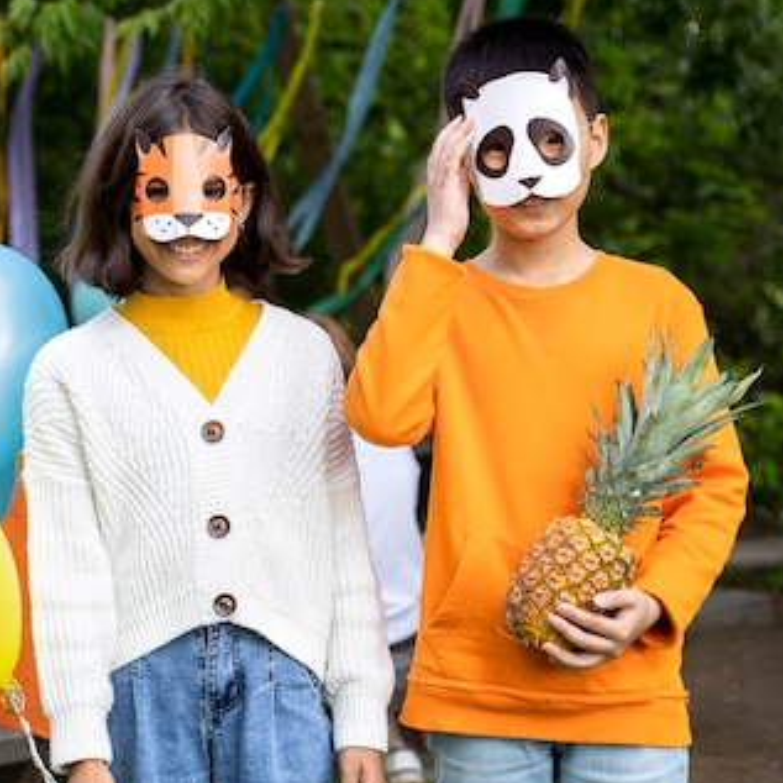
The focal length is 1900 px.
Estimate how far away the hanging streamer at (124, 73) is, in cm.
635.2
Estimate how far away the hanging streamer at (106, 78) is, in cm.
616.0
